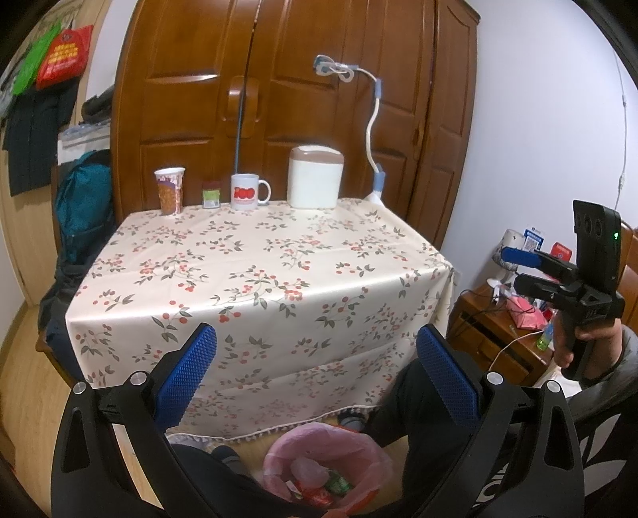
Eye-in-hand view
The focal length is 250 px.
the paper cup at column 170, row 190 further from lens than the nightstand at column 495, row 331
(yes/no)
No.
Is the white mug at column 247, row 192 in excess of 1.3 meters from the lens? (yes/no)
No.
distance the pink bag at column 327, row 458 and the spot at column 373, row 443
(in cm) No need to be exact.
Approx. 20 centimeters.
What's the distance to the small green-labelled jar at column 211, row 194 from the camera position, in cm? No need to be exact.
Approx. 65 centimeters.
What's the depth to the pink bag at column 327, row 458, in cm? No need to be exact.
Approx. 61 centimeters.
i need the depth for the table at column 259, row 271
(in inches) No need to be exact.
Approx. 16 inches.
